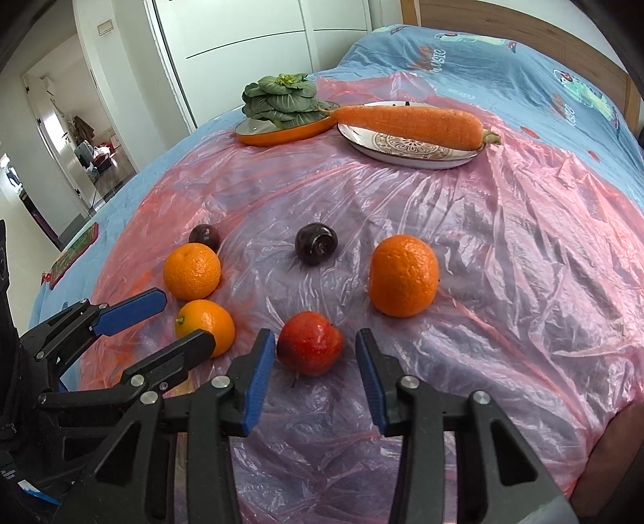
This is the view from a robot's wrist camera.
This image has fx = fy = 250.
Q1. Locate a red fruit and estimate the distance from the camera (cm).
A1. (311,349), 11.5 cm

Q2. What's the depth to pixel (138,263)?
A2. 19.1 cm

